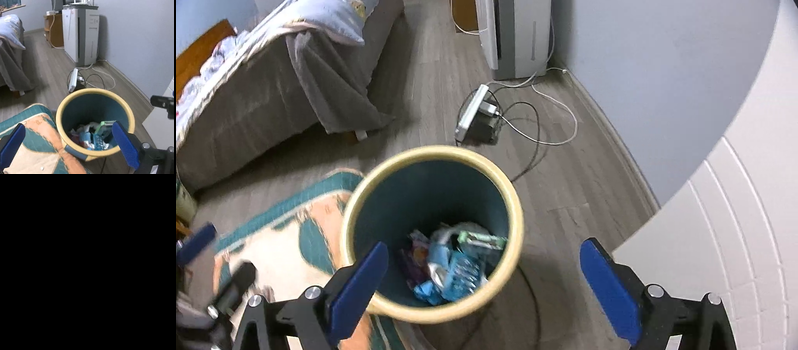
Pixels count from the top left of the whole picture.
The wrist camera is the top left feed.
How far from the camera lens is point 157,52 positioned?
53.7 centimetres

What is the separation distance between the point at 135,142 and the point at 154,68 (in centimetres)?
67.1

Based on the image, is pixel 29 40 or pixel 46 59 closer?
pixel 46 59

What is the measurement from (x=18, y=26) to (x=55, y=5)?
55.1cm

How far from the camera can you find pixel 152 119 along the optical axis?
0.521m

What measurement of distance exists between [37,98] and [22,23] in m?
2.679

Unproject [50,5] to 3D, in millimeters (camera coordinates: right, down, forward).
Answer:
(-857, -2253, 2198)

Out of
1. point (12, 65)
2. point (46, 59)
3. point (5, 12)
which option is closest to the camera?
point (12, 65)

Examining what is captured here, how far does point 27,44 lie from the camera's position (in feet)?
5.312

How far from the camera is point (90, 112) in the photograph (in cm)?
48.9

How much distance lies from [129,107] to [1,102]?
2.776 ft

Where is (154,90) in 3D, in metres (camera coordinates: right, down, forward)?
(0.460, 0.018, 0.634)

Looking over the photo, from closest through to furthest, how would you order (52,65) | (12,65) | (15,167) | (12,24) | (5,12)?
(15,167), (12,65), (12,24), (52,65), (5,12)

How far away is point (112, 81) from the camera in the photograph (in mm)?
914

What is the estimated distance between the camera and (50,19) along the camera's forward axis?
1.170m

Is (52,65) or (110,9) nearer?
(110,9)

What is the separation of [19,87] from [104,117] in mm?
593

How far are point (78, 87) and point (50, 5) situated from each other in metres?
2.787

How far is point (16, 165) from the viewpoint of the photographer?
19.8 centimetres

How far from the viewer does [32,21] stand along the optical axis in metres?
2.271

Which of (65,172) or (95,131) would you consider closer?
(65,172)

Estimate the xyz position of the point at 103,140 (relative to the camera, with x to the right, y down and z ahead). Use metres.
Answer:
(0.087, 0.256, 0.479)

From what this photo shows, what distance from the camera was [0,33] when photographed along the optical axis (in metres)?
0.441
